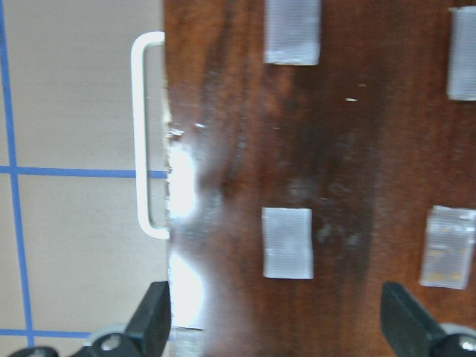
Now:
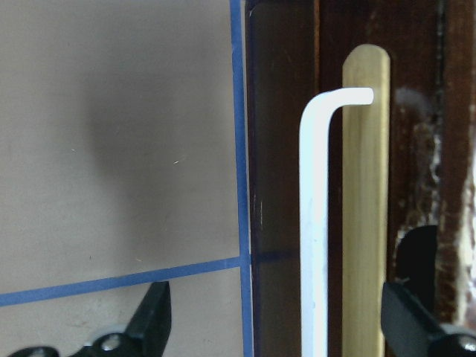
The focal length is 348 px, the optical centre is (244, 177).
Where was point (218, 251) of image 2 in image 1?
hidden
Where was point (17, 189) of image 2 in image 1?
[54, 100]
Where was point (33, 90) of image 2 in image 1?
[65, 41]
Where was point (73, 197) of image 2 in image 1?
[83, 109]
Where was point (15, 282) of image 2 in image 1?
[50, 157]
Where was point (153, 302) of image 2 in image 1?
on the gripper
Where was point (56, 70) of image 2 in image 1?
[78, 29]
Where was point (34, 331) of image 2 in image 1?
[58, 189]
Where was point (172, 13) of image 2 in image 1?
out of view
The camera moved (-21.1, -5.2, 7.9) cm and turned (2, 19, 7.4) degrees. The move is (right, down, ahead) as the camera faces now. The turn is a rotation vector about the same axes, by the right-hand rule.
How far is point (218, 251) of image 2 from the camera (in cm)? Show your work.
Same point in image 1: hidden, so can't triangulate
Depth ≈ 32.0 cm
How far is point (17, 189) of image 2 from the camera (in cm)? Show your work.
Same point in image 1: (54, 100)
Lens distortion: small
With the camera's turn undone = (54, 100) rotated by (-2, -19, -7.4) degrees = (-146, 133)
Shift in x = -146 - 17 = -163 px
Pixels from centre = -146 - 244 = -390 px
Depth = (focal length · move right - pixels from centre · move ahead) / shift = (348 · (-21.1) - (-390) · 7.9) / (-163) = (-7342.8 - (-3081)) / (-163) = -4261.8 / (-163) = 26.1 cm
